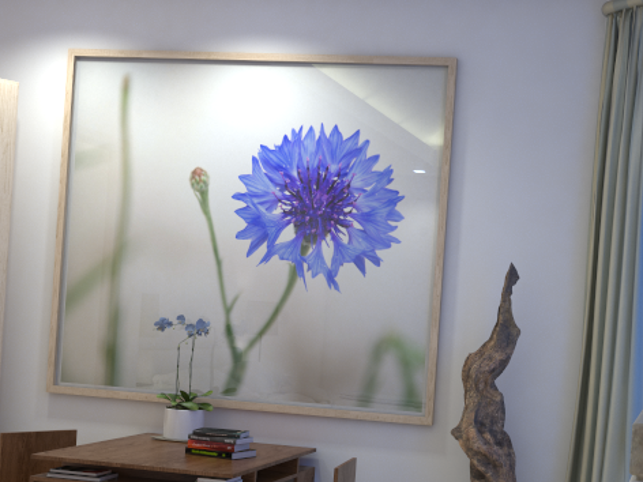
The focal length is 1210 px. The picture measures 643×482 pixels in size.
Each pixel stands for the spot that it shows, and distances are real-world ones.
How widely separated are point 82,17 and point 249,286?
138cm

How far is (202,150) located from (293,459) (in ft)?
4.44

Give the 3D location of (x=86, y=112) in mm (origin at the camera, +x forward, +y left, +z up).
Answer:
(5292, 985, 539)

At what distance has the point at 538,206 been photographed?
4.69 metres

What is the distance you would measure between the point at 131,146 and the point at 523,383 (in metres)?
1.93

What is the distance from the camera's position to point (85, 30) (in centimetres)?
533

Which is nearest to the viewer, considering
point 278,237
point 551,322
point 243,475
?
point 243,475

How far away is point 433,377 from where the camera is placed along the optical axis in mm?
4738

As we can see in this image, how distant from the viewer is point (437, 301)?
187 inches

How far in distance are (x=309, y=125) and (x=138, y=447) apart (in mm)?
1455

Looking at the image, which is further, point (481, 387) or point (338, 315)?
point (338, 315)

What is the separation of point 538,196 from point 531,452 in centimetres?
101

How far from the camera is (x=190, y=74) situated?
516cm

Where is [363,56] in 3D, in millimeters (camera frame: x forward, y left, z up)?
(4919, -171, 739)

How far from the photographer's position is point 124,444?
4662 millimetres

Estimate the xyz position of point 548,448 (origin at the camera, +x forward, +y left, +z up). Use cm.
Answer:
(461, -88, -81)

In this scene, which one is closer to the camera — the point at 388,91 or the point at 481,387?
the point at 481,387

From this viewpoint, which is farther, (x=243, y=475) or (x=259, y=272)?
(x=259, y=272)

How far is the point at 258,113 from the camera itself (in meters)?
5.06

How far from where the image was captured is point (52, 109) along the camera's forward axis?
17.6ft

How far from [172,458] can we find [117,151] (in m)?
1.49

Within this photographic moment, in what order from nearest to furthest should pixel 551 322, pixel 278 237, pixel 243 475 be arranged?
1. pixel 243 475
2. pixel 551 322
3. pixel 278 237

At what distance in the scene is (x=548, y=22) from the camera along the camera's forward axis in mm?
4732
